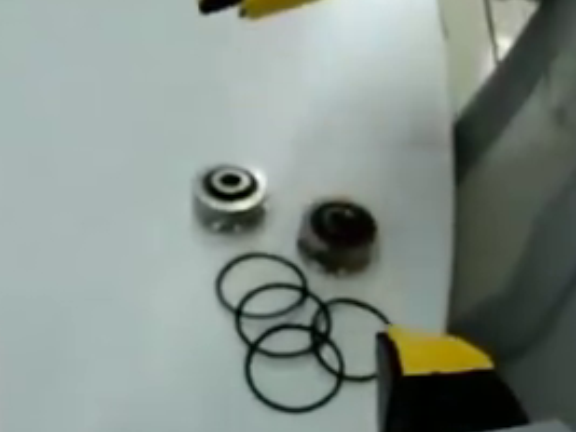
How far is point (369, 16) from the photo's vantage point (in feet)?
1.731

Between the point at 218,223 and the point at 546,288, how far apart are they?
18.5 centimetres

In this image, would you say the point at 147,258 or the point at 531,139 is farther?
the point at 531,139

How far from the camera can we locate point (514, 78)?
0.321 meters

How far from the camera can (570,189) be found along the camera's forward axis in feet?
0.750

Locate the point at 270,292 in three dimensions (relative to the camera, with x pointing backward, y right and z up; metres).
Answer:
(-0.225, -0.007, -0.038)

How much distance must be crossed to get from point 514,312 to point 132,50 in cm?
38.6

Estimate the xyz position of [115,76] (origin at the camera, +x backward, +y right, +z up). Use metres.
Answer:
(-0.358, -0.146, 0.118)

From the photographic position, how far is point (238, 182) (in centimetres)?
25.2

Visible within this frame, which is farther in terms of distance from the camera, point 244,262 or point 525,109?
point 525,109

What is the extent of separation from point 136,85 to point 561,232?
32.9 cm

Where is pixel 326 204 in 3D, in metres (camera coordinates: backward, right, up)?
(-0.245, 0.021, 0.006)

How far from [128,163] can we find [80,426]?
17.3 centimetres

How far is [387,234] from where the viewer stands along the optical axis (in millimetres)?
263

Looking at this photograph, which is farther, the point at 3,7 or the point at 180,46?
the point at 3,7

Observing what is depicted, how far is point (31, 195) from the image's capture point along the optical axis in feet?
0.806

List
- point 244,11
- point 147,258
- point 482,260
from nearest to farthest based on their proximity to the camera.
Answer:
1. point 244,11
2. point 147,258
3. point 482,260

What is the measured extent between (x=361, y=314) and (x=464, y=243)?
0.130m

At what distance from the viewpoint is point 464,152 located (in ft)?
1.209

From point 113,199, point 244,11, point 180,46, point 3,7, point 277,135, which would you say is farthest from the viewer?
point 3,7

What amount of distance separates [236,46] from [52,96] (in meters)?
0.184

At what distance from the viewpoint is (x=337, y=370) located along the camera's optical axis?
0.652 ft

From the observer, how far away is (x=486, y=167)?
0.336m
